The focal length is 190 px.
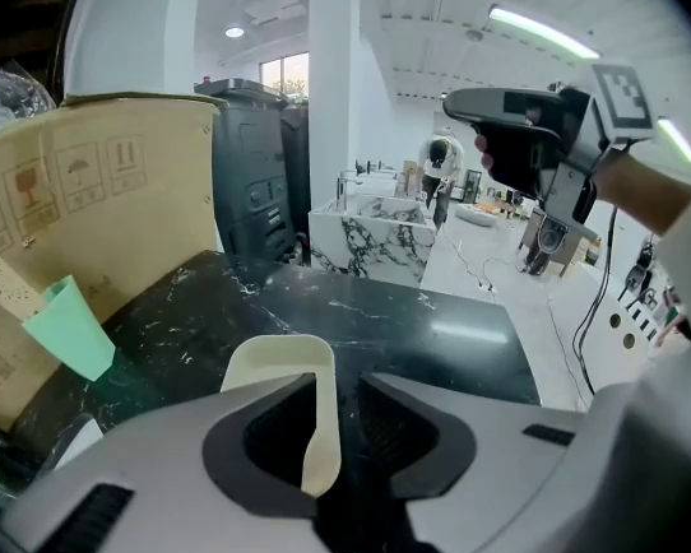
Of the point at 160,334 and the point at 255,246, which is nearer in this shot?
the point at 160,334

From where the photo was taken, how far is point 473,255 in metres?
2.275

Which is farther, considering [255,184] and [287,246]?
[287,246]

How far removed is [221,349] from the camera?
159 millimetres

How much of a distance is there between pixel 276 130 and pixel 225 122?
341 mm

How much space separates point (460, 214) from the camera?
3.409m

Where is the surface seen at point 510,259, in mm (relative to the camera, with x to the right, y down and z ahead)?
(2302, -240, 2248)

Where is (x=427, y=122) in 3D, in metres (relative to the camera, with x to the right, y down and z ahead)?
(2.074, -3.778, 3.849)

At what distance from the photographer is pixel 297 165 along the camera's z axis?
3.659ft

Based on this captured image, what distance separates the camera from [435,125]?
3875mm

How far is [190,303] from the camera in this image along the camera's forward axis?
20.2 cm

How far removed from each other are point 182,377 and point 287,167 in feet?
4.132

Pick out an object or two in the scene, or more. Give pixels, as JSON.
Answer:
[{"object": "black marbled worktop", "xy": [434, 331]}]

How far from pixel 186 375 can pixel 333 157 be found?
1189mm

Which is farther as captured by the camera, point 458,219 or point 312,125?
point 458,219

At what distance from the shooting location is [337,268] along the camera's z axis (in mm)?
804

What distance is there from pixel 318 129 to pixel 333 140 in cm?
11.6

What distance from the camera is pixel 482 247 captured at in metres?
2.477
